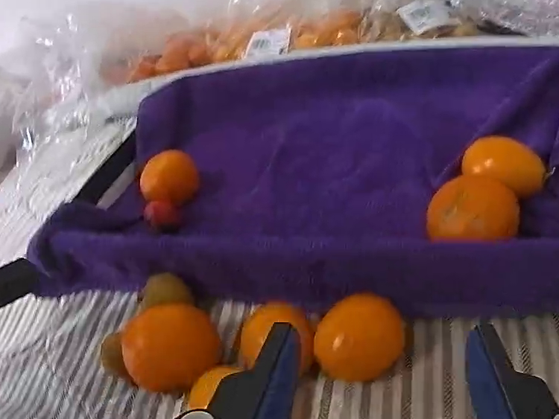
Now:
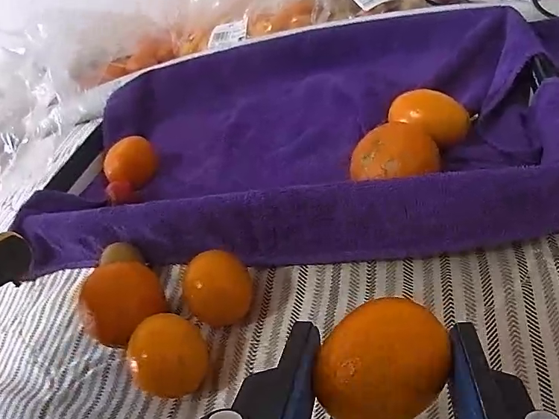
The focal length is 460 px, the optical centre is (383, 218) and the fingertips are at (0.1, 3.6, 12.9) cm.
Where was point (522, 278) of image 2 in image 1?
out of view
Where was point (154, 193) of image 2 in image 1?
[197, 216]
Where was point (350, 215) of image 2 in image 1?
[427, 270]
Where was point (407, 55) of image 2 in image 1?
[466, 89]
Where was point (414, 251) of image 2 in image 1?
[490, 310]
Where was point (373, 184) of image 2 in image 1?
[457, 244]
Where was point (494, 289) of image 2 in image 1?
out of view
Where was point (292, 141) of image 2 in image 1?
[348, 173]
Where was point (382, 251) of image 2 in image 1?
[457, 308]
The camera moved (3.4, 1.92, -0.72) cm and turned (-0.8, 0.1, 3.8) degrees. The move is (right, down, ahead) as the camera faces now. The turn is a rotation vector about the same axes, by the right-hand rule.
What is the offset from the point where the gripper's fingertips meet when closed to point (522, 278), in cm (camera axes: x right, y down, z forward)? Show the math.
In image 1: out of view, so can't triangulate
Depth by eye: about 17.8 cm
Right of the camera: about 5.6 cm
Down from the camera: about 2.4 cm
Offset = (right, down, depth) - fingertips = (5.6, 2.4, 17.8) - (0.1, 3.6, 12.9) = (5.5, -1.2, 4.9) cm
Would the fingertips close on that exact spot? no
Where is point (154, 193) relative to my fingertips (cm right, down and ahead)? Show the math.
In image 1: (197, 216)
Lens distortion: too large to triangulate
Depth by eye: about 27.2 cm
Right of the camera: about -14.8 cm
Down from the camera: about -1.6 cm
Offset = (right, down, depth) - fingertips = (-14.8, -1.6, 27.2) - (0.1, 3.6, 12.9) = (-14.9, -5.2, 14.3) cm
Would the fingertips close on that exact spot? no
